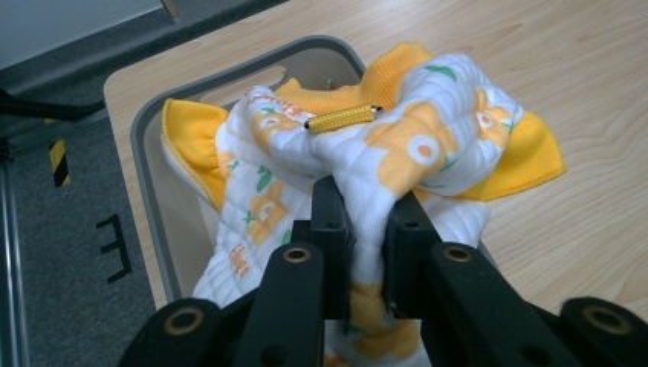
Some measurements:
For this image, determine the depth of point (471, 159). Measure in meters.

Looks like 0.107 m.

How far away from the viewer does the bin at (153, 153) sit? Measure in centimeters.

It's roughly 27.6 cm from the lens.

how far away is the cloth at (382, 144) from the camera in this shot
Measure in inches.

The camera is 3.5 in from the cloth at (382, 144).

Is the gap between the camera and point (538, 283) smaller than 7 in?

No.

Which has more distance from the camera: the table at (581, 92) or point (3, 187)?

That would be point (3, 187).

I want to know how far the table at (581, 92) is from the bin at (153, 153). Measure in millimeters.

roughly 426 mm

